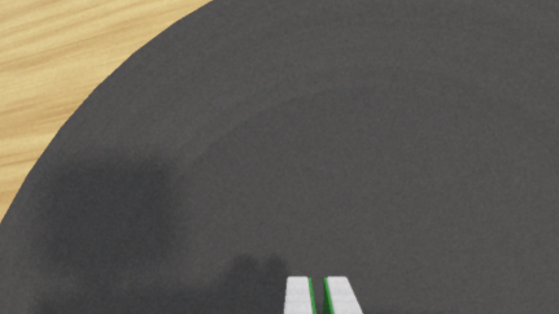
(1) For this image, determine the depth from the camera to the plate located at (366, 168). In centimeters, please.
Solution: Looks like 16.0 centimeters.
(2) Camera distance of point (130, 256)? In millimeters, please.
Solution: Estimated at 175 millimeters.
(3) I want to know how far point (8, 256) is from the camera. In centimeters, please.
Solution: Its depth is about 17.5 centimeters.
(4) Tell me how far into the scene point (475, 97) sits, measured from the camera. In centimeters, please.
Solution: It's about 15.7 centimeters away.
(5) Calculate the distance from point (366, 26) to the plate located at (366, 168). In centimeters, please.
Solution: About 5.8 centimeters.
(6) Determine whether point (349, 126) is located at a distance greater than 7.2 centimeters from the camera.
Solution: yes
